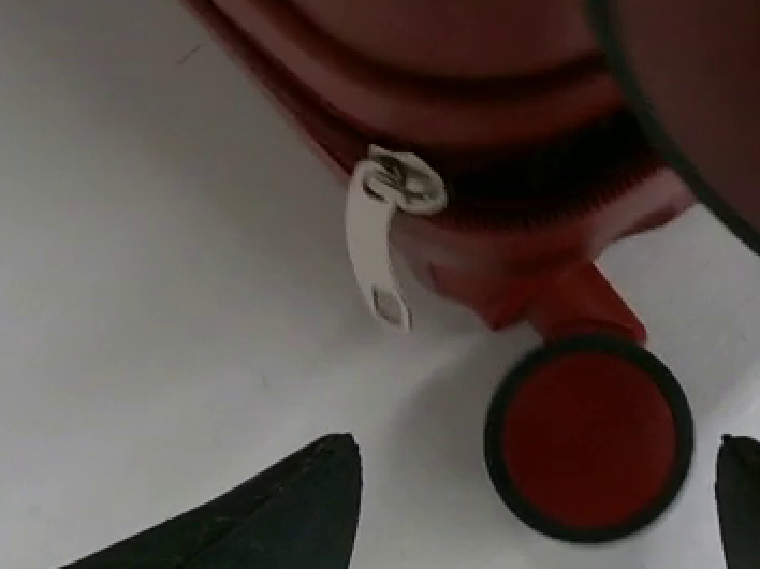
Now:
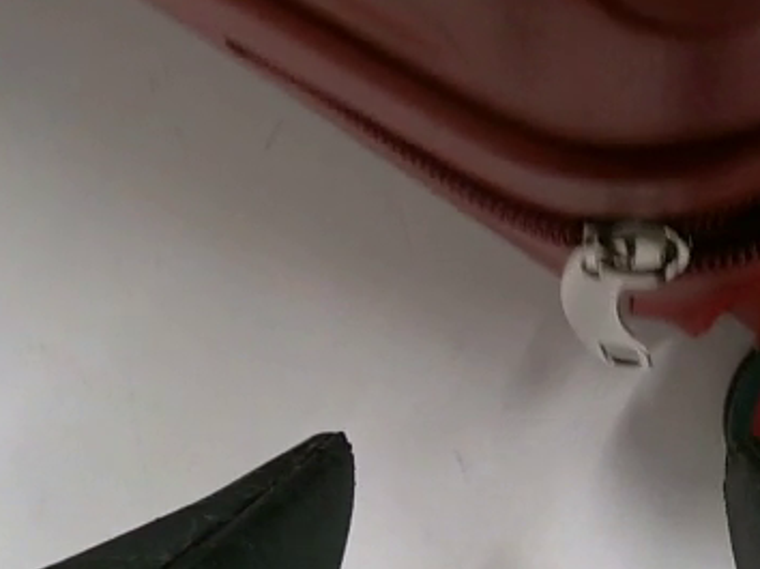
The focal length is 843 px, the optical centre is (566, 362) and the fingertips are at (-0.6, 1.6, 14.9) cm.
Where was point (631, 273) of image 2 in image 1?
[400, 197]
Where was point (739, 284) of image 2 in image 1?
[526, 276]
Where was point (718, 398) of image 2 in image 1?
[492, 386]
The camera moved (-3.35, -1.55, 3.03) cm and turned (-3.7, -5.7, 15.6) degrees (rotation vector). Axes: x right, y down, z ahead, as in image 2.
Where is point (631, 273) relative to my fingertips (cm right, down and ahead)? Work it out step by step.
Same point in image 1: (400, 197)
Lens distortion: small
Without the rotation = (400, 197) rotated by (3.7, 5.7, -15.6) degrees = (438, 183)
Shift in x = 438 - 631 = -193 px
Pixels from centre = 438 - 566 = -128 px
Depth = (focal length * move right - pixels from centre * move ahead) / shift = (843 * (-3.35) - (-128) * 3.03) / (-193) = (-2824.05 - (-387.84)) / (-193) = -2436.21 / (-193) = 12.6 cm
Right of the camera = (x - centre x) * depth / focal length = (631 - 566) * 12.6 / 843 = 1.0 cm
Down from the camera = (y - centre y) * depth / focal length = (273 - 362) * 12.6 / 843 = -1.3 cm
From the fingertips = (right, down, depth) - fingertips = (1.0, -1.3, 12.6) - (-0.6, 1.6, 14.9) = (1.6, -2.9, -2.3) cm
Between the fingers? no
